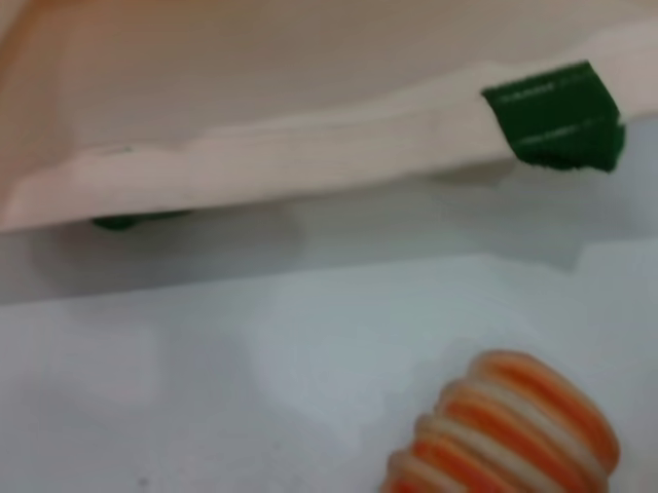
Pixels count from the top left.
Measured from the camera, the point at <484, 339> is 22.7 centimetres away.
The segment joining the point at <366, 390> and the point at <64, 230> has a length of 12.5 centimetres.
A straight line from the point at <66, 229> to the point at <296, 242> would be 8.5 centimetres long.
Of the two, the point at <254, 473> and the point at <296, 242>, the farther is the point at <296, 242>.
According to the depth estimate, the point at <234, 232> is 23.7 centimetres from the camera.
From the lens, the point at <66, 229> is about 23.2 centimetres away.
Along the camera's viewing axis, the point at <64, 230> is 23.1 centimetres out.
